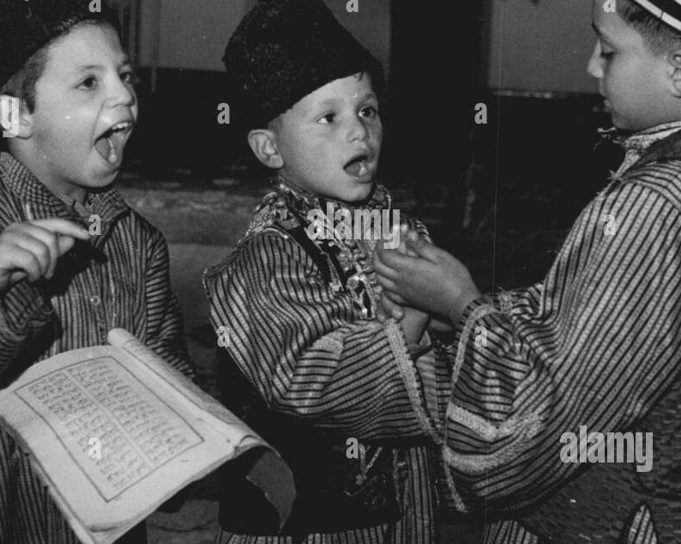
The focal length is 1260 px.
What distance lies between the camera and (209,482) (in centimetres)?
386

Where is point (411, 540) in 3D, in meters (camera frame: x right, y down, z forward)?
(0.12, 0.45, 2.10)

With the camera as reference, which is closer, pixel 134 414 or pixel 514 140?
pixel 134 414

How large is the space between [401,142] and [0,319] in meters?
5.75

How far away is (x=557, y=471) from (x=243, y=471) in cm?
50

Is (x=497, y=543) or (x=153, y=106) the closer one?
(x=497, y=543)

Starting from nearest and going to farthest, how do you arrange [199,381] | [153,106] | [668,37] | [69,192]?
[668,37]
[69,192]
[199,381]
[153,106]

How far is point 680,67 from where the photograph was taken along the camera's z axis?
1.73 m

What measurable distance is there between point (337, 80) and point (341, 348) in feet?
1.55

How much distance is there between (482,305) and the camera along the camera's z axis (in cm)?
168

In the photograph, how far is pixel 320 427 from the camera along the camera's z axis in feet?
6.12

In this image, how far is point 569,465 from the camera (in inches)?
68.2

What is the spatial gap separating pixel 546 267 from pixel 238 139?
2716mm

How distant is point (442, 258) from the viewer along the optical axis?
1.76 m

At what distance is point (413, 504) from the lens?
2.09 metres

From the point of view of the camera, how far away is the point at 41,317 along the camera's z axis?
1.85 m

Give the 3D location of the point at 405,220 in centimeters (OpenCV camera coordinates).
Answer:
(11, -9, 211)

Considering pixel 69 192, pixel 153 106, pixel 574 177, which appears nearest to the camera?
pixel 69 192

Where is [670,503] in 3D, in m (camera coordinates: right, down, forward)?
(0.45, 0.31, 1.72)

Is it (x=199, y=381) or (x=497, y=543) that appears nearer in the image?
(x=497, y=543)

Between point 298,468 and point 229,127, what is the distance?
578cm

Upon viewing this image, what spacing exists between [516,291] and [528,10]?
608 cm

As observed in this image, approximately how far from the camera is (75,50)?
2036 millimetres
